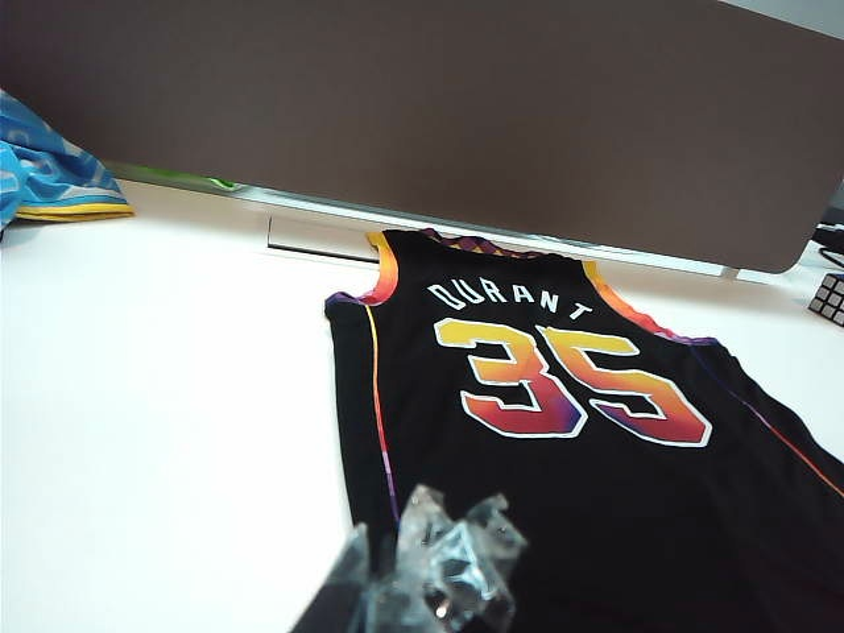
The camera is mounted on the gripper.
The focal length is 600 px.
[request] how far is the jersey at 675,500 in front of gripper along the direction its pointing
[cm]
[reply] Around 23.9 centimetres forward.
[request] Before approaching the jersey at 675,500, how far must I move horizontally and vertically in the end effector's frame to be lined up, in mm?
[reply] Move 174 millimetres to the right and 231 millimetres down.
